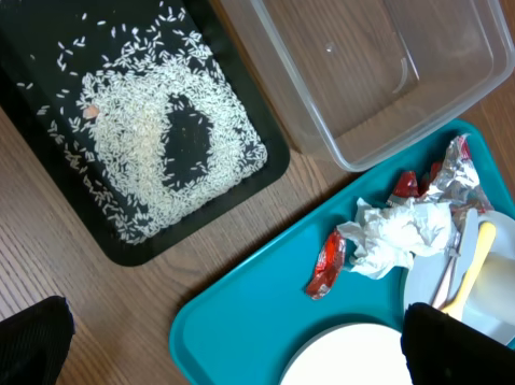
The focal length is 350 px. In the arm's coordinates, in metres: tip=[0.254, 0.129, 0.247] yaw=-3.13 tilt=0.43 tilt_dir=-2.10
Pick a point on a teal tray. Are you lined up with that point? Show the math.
Teal tray: at (245, 325)
Spot straight below the gripper: (177, 202)
Error right in the image ≈ 0.070 m
Error up in the image ≈ -0.133 m
Image right, in the arm's axes = (cos(yaw), sin(yaw)) = (cos(-3.13), sin(-3.13)) = (-1.000, -0.012)
Image up, in the arm's axes = (-sin(yaw), cos(yaw)) = (0.012, -1.000)
Move = error right × image right + error up × image up = 0.070 × (-1.000, -0.012) + (-0.133) × (0.012, -1.000) = (-0.072, 0.132) m
Target = tip + move = (0.254, 0.129) + (-0.072, 0.132) = (0.182, 0.261) m
Length of the move = √((-0.072)² + 0.132²) = 0.150 m
Lined up (within 0.02 m)? 0.150 ≥ 0.02, so no
